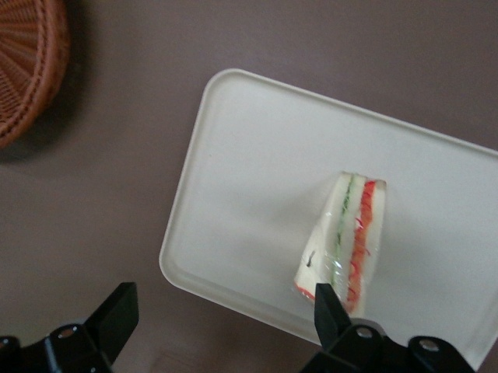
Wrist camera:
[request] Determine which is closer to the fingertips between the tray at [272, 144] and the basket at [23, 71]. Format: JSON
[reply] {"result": "tray"}
